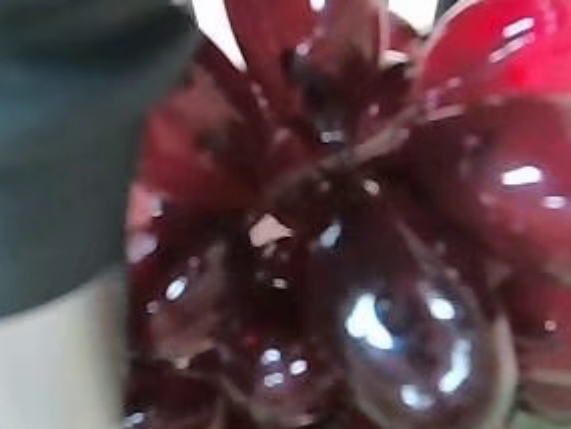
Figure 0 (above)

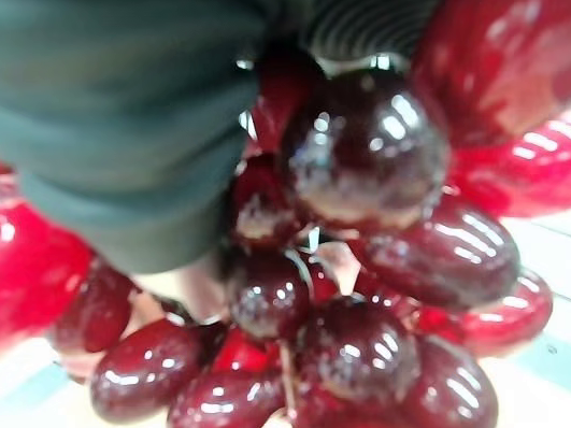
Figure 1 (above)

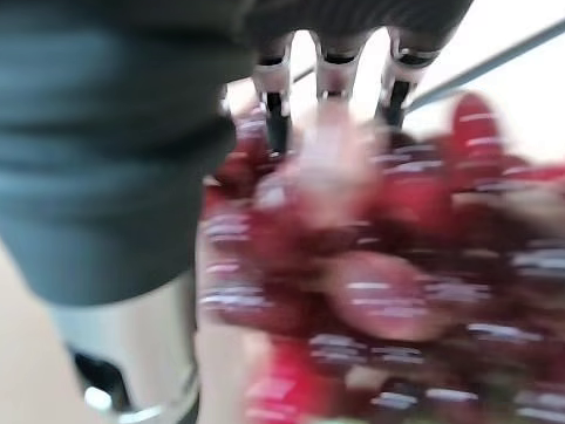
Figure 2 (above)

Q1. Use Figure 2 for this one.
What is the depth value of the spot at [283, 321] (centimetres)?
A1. 13.0 centimetres

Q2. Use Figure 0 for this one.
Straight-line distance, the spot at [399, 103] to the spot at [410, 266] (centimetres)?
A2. 3.2 centimetres

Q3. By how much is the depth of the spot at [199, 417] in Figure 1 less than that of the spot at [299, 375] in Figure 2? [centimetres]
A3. 5.0 centimetres

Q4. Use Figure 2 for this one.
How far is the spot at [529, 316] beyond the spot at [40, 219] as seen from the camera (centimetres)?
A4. 5.8 centimetres

